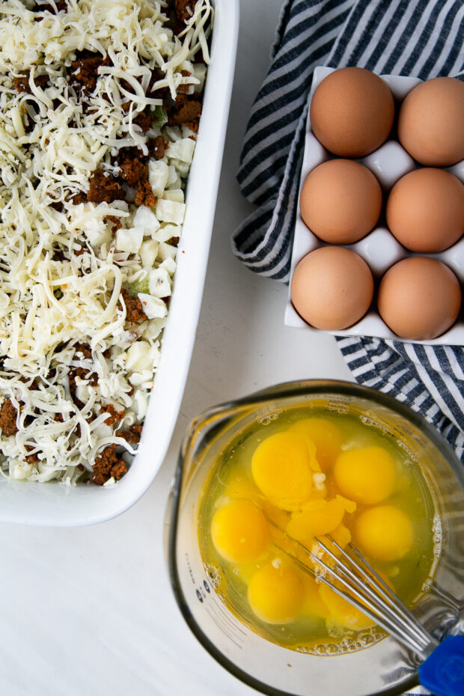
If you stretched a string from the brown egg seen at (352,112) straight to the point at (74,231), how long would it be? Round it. 0.16 m.
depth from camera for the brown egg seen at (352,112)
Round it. 0.51 m.
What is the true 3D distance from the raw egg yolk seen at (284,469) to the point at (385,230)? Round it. 0.15 m.
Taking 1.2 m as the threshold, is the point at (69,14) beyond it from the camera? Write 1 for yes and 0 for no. 0
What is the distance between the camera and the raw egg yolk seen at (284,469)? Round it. 0.48 m.
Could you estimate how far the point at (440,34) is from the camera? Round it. 0.56 m.
